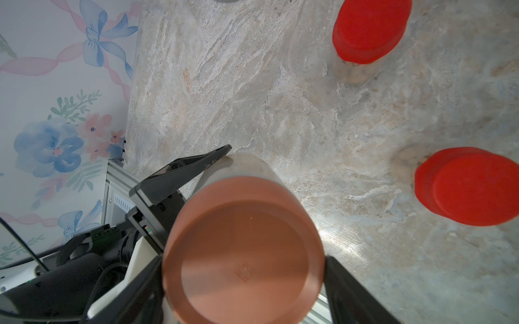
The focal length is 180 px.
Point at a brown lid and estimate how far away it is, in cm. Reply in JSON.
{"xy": [244, 261], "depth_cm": 8.6}
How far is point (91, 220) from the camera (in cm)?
64.7
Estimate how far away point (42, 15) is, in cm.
39.6
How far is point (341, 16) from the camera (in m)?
0.201
